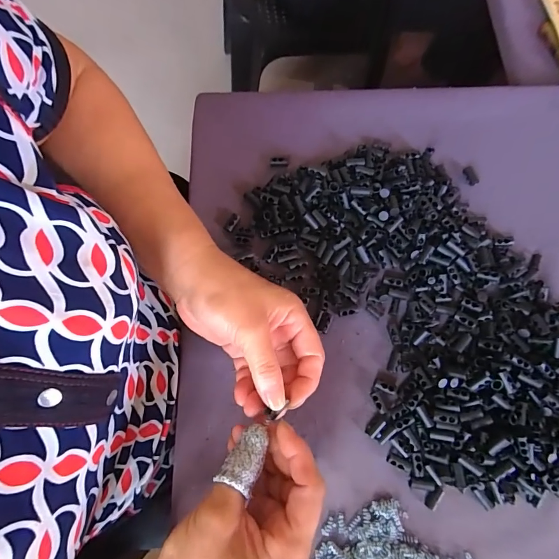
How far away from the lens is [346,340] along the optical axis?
32.5 centimetres

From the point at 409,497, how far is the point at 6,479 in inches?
10.86

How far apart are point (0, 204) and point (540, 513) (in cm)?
42.0

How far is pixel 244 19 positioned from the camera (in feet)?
2.330

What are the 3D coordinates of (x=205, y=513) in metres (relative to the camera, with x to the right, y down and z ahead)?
(-0.043, 0.135, 0.208)

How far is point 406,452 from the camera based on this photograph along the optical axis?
0.294m

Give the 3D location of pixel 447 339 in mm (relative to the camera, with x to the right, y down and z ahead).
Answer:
(148, 53, 318)

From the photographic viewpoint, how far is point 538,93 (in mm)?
388

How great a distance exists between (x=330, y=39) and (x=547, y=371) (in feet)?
2.254

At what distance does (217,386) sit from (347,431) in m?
0.118

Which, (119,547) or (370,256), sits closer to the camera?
(370,256)

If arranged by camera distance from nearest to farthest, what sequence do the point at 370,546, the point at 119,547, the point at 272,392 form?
1. the point at 272,392
2. the point at 370,546
3. the point at 119,547

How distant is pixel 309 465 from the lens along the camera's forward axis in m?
0.225

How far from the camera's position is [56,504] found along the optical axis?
7.69 inches

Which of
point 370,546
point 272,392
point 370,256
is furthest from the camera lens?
point 370,256

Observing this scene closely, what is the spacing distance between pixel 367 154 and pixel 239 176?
5.08 inches

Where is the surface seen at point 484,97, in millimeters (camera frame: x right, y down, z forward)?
(220, -195, 386)

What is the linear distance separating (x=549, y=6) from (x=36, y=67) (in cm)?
57.1

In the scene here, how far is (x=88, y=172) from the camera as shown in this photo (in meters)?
0.272

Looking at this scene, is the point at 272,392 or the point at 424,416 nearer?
the point at 272,392

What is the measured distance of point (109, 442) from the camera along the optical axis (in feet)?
0.788

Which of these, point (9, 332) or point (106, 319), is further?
point (106, 319)

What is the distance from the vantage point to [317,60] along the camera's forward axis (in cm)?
74.8
